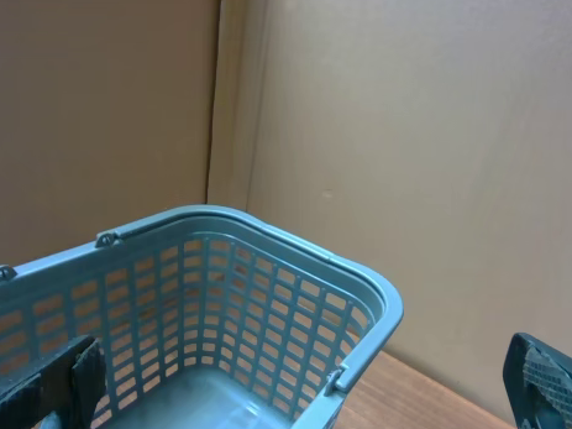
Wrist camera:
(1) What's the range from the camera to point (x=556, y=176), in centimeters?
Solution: About 51 cm.
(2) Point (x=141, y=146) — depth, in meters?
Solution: About 0.64 m.
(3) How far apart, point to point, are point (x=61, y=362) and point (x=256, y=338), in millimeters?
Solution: About 507 mm.
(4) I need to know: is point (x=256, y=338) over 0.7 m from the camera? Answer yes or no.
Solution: No.
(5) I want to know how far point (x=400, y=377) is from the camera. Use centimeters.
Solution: About 68 cm.
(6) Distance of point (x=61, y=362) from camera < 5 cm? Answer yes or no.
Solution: No.
